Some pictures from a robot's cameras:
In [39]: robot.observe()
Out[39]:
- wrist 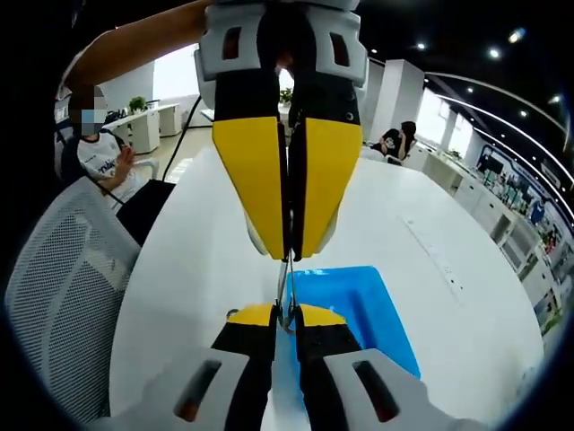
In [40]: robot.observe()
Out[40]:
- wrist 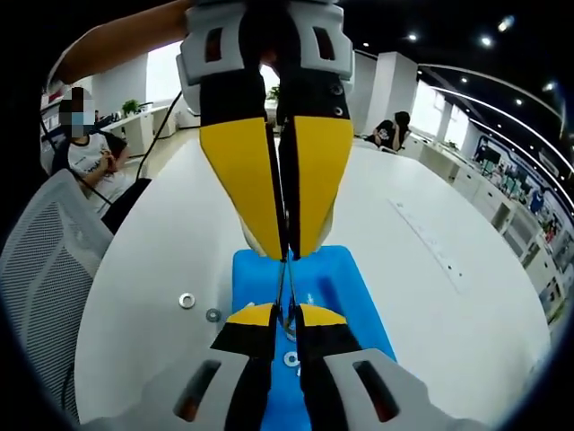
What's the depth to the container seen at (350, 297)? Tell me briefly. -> Close to 17.6cm.
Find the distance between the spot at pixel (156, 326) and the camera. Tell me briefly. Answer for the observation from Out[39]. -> Close to 16.1cm.
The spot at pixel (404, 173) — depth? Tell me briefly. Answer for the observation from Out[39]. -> The depth is 78.1cm.
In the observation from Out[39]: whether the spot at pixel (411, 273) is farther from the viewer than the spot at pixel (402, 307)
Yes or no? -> Yes
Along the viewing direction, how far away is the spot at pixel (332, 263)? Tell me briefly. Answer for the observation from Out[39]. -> Its depth is about 29.3cm.
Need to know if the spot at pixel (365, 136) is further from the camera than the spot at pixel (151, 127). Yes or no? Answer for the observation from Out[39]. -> Yes
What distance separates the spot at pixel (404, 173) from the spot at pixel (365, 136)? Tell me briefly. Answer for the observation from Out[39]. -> approx 384.7cm
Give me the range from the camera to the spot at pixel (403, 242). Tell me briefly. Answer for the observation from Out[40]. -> Its depth is about 29.9cm.
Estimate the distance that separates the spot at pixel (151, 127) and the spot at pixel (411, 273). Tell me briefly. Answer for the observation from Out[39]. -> Best guess: 366.5cm.
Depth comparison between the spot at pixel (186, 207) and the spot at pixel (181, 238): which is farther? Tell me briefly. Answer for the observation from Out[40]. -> That's the spot at pixel (186, 207).
